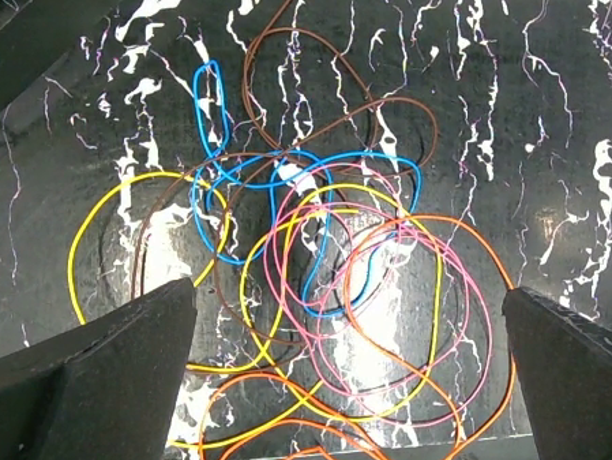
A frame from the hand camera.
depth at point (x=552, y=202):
13.6 inches
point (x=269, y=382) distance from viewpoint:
13.1 inches
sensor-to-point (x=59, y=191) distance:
12.6 inches
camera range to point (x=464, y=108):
13.4 inches
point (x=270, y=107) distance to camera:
13.0 inches
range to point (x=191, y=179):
12.8 inches
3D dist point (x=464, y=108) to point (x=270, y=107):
4.9 inches
